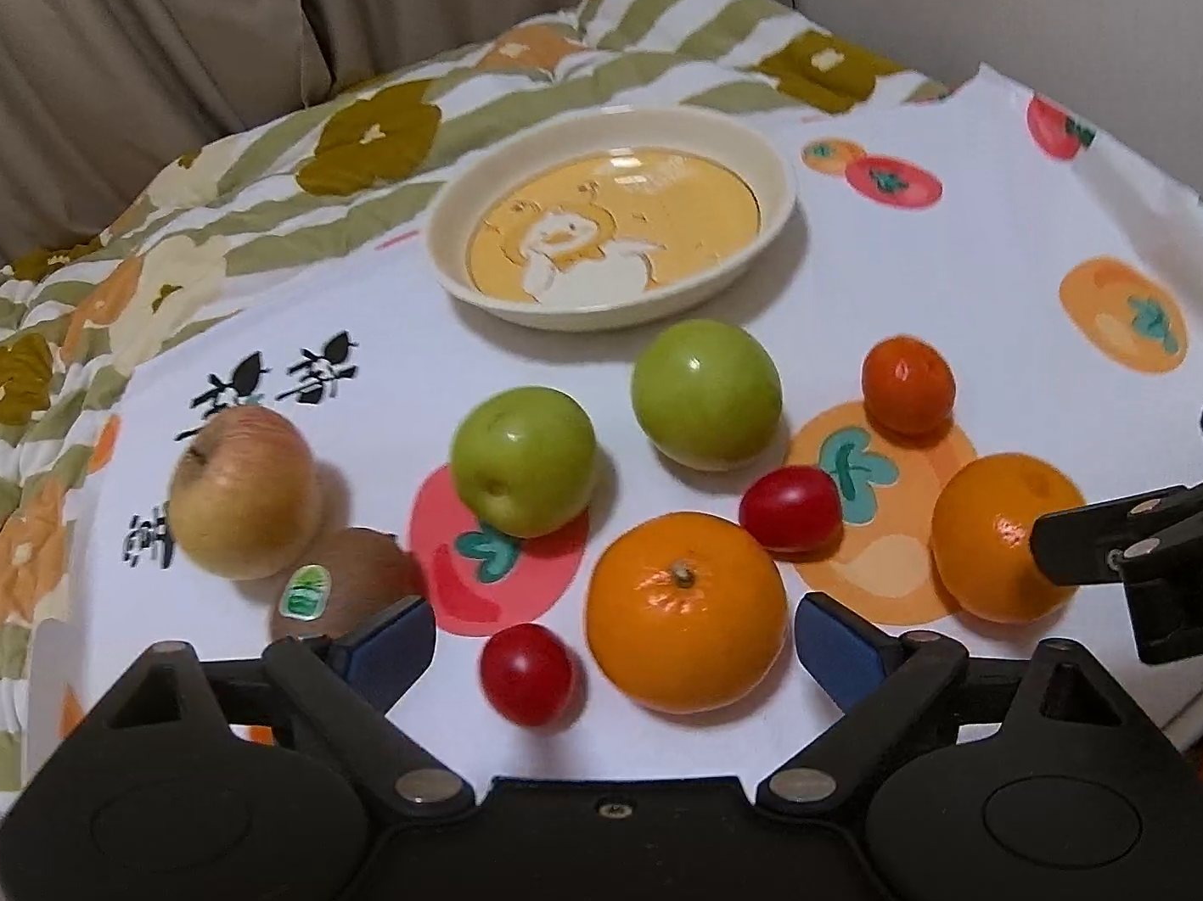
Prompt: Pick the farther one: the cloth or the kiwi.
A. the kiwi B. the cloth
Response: B

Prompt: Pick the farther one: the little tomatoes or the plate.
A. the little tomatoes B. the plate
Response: B

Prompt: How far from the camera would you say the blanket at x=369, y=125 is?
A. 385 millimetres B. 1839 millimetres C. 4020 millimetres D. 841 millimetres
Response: D

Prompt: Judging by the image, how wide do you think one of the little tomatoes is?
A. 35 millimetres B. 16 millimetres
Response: A

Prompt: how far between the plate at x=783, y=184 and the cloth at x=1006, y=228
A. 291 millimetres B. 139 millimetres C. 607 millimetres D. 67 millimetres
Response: B

